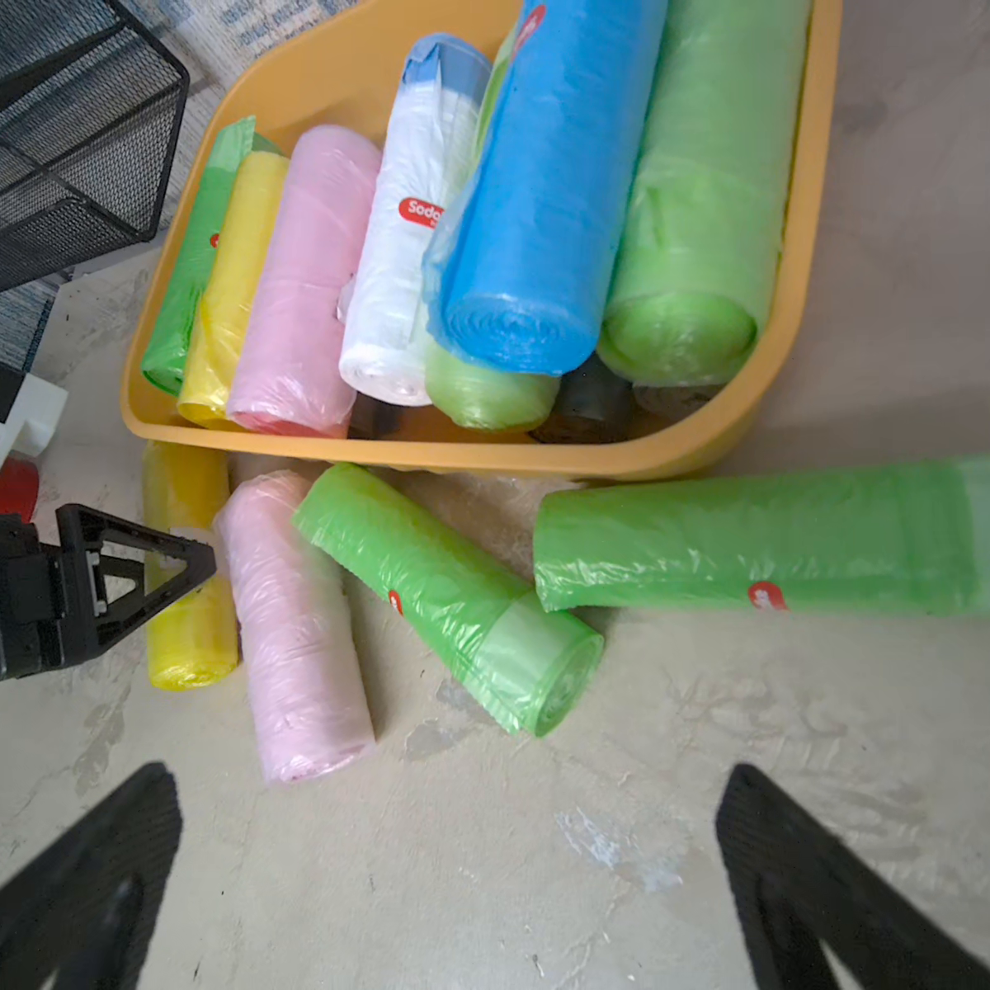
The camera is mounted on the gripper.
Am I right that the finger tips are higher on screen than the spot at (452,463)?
No.
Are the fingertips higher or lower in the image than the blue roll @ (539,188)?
In the image, the fingertips appear lower than the blue roll @ (539,188).
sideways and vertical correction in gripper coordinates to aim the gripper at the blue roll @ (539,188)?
You'd move 2.3cm to the right and 8.9cm up.
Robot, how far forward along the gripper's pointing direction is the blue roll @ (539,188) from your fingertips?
Around 10.2cm to go.
